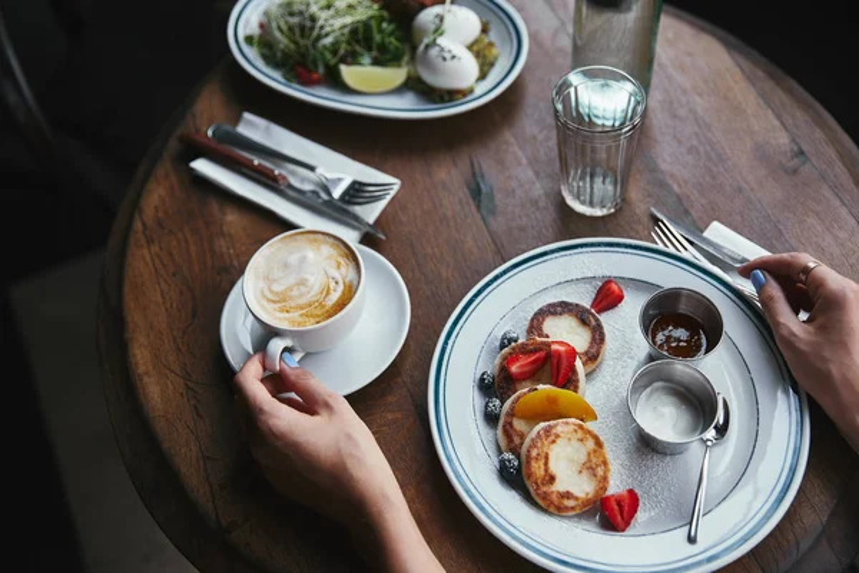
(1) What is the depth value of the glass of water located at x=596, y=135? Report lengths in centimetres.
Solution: 104.0 cm
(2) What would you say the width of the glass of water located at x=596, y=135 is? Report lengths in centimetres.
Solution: 6.5 cm
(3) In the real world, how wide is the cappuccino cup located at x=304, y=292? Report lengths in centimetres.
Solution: 9.4 cm
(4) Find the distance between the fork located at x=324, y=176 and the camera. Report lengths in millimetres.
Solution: 1120 mm
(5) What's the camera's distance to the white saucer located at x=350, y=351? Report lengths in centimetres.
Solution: 101.0 cm
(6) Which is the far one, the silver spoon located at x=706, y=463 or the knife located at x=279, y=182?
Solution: the knife
